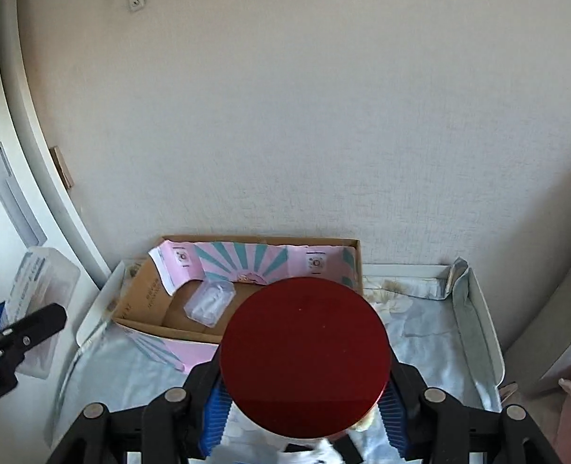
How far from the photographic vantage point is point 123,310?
0.34 metres

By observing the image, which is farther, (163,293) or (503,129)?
(163,293)

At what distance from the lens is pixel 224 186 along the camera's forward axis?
38.7 centimetres

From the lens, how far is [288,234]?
1.377 ft

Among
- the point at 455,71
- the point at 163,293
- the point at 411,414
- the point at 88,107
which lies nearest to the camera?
the point at 411,414

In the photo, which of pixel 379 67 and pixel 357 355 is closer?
pixel 357 355

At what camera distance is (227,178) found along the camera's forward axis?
14.90 inches

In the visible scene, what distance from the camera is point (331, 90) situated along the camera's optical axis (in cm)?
29.1

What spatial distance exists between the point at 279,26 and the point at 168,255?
36.9 cm

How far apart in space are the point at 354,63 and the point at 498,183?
0.24 metres

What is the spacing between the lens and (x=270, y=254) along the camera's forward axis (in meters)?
0.42

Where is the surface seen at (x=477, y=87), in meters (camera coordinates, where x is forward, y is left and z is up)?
(0.245, -0.211, 0.173)

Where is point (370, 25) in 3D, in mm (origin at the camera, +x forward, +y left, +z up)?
(236, -82, 220)

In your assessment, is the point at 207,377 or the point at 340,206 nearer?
the point at 207,377

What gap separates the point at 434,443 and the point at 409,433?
1.1 centimetres

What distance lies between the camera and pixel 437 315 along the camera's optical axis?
0.39 m

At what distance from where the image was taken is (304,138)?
1.091 feet

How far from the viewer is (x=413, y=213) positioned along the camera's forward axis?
0.37 m

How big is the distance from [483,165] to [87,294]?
27.22 inches

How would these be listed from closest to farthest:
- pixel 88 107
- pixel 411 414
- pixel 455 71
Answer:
pixel 411 414 → pixel 455 71 → pixel 88 107

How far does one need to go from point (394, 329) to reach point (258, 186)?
27.8 centimetres

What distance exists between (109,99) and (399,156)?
1.300ft

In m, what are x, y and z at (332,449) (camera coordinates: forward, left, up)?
(0.241, -0.047, -0.230)
